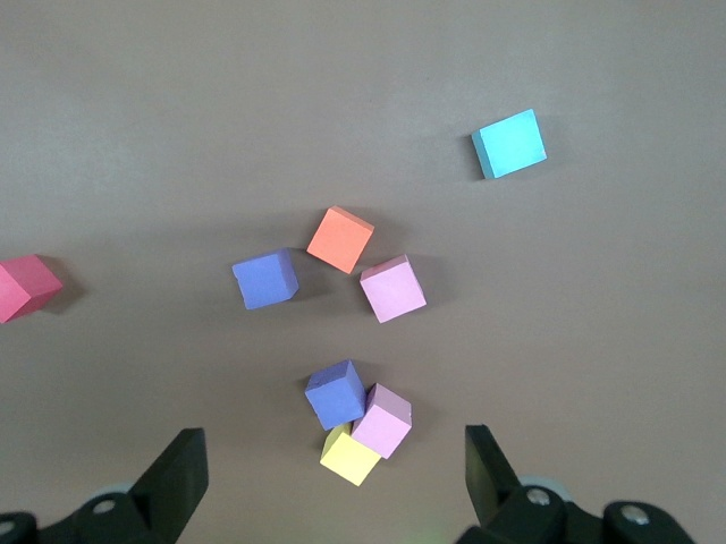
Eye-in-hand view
Question: Someone behind the camera is looking at the salmon-pink block at 28,283. Which way should they turn their head to see the pink block at 381,430, left or right?
Answer: right

Question: The arm sets a ruler down so it separates the salmon-pink block at 28,283 from the pink block at 381,430. Which side of the ruler is the pink block at 381,430 on in the image, left or right?
Answer: right

Question: Discarding the one that sits higher in the picture, which of the salmon-pink block at 28,283 or the pink block at 381,430 is kept?
Answer: the pink block

